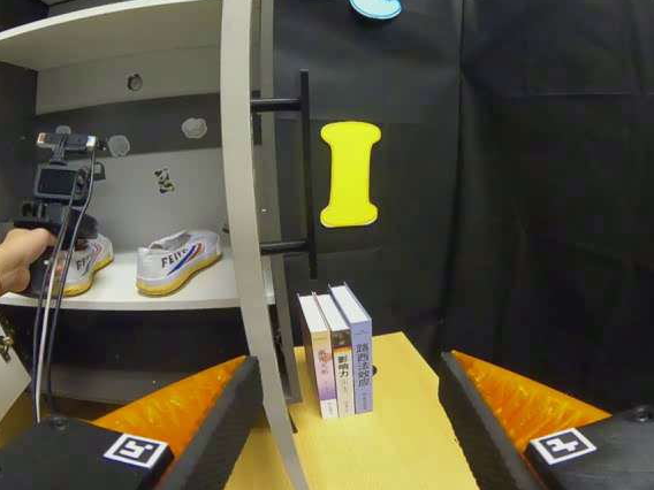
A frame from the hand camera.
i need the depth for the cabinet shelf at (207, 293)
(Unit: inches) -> about 19.8 inches
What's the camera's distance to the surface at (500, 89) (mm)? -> about 846 millimetres
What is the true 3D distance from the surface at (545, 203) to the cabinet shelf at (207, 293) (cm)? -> about 77.4 centimetres
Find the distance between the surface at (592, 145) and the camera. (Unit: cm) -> about 61.8 centimetres
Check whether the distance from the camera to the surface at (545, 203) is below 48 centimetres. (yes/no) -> no
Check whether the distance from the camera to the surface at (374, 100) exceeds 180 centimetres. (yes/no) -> no
